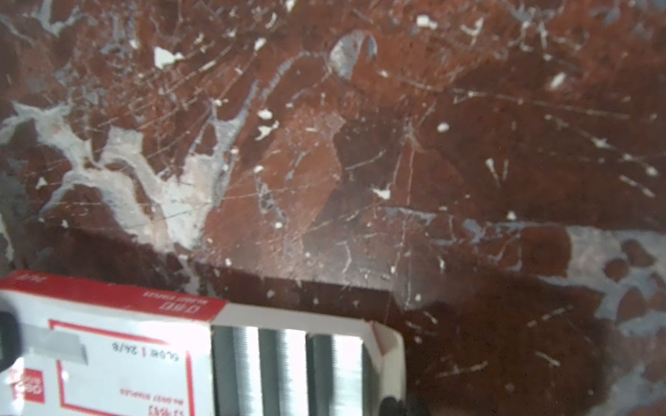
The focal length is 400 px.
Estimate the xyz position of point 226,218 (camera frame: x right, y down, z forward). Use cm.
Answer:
(-2.8, 0.2, 11.7)

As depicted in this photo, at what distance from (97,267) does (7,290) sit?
2.1cm

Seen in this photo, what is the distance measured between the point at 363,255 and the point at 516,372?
0.046 meters

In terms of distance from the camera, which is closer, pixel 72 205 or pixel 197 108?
pixel 197 108

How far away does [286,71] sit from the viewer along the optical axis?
0.328ft

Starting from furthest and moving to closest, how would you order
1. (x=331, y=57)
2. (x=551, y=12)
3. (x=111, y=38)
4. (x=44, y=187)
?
1. (x=44, y=187)
2. (x=111, y=38)
3. (x=331, y=57)
4. (x=551, y=12)

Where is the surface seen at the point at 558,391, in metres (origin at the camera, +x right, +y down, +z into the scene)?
(0.055, 0.041, 0.090)

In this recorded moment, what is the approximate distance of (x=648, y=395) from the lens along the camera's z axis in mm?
82

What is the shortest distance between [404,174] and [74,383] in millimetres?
110

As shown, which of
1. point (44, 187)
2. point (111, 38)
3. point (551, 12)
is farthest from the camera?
point (44, 187)

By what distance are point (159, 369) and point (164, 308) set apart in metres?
0.016

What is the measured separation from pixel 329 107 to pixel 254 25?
27 millimetres

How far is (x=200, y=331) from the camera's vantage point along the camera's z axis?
0.112 metres

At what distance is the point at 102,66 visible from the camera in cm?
12.2

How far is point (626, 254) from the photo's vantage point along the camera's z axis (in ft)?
0.255

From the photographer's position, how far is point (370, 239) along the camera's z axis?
0.331 ft

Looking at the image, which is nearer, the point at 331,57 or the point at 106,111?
the point at 331,57

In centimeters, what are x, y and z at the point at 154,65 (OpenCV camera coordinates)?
(-4.6, -3.6, 11.5)

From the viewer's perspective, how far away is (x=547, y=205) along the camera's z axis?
8.2cm

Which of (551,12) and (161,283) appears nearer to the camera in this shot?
(551,12)

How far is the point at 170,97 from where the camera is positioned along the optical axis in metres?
0.115

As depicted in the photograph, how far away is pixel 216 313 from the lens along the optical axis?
0.113m

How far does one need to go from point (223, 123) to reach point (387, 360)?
0.233 ft
